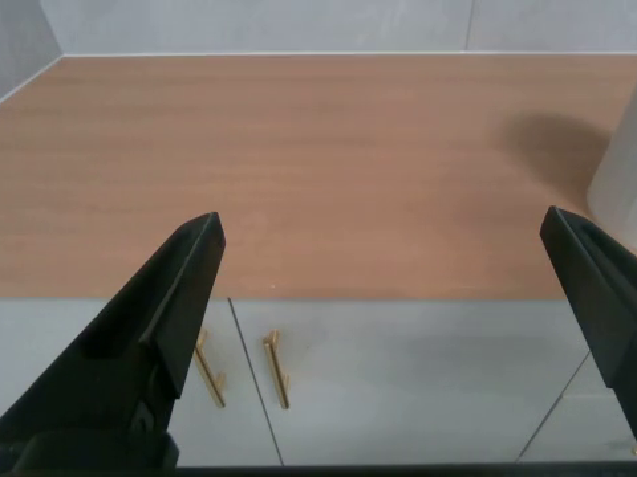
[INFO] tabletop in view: yes
